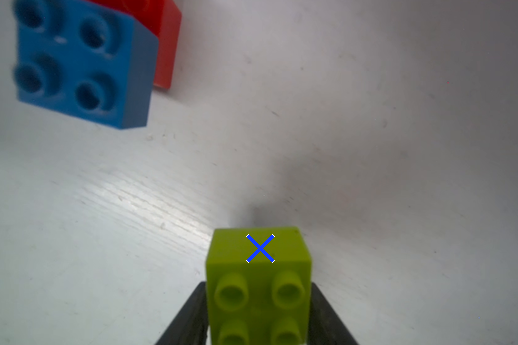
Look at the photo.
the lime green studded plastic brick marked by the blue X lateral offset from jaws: 0.1 inches right
